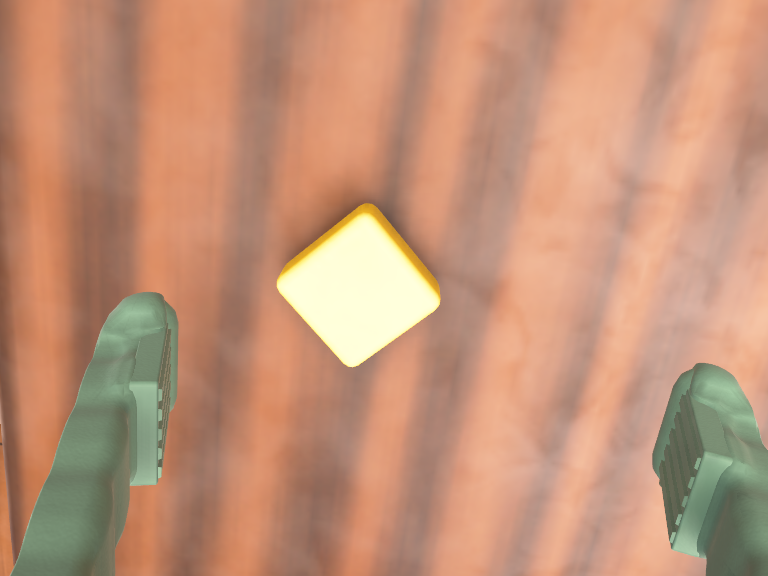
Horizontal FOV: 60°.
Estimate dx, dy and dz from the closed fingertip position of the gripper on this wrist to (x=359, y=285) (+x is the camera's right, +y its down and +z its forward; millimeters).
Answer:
(-19, -26, 87)

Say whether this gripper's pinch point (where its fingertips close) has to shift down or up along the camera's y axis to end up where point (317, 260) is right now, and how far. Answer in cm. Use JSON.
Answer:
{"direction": "up", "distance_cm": 3.5}

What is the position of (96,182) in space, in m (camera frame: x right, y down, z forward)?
(-0.120, -0.044, 0.278)

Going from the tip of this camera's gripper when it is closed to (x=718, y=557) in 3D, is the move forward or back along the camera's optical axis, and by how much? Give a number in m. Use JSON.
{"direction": "back", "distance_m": 0.049}

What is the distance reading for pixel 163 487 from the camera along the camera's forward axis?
32.9cm

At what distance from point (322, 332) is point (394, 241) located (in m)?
0.047

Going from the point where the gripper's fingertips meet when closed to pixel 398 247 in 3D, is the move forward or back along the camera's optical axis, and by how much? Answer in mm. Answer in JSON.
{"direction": "forward", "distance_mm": 85}

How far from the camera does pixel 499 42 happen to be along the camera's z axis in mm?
253

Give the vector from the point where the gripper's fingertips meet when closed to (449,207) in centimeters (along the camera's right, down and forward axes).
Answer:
(1.7, -5.8, 10.1)

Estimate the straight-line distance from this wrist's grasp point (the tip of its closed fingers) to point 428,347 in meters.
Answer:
0.123

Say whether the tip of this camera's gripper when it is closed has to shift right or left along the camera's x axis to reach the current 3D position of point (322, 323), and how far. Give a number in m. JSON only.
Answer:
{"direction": "left", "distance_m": 0.034}

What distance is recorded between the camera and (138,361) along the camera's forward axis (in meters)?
0.141

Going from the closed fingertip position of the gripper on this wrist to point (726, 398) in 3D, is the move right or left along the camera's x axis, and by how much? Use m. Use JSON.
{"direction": "right", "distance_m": 0.070}

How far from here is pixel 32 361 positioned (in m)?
0.308

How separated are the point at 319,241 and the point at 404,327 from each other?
4.9 cm

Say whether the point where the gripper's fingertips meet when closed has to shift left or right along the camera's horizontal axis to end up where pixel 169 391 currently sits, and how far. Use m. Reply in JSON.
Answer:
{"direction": "left", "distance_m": 0.062}

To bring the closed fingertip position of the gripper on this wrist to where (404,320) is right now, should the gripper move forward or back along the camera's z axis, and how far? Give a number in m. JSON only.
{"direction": "forward", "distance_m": 0.092}

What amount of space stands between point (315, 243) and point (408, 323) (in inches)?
1.96

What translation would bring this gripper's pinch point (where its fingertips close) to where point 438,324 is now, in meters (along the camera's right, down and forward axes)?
(0.014, -0.008, 0.119)

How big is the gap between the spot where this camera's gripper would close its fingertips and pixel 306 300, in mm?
101
